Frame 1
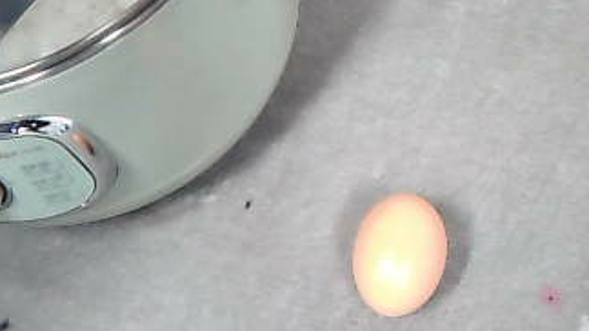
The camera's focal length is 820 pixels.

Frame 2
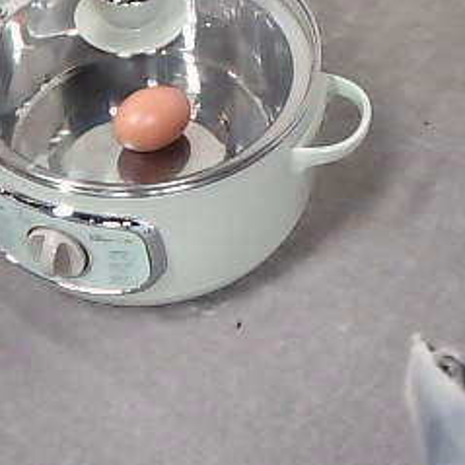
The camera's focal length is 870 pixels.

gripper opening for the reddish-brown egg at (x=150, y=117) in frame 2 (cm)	5.2
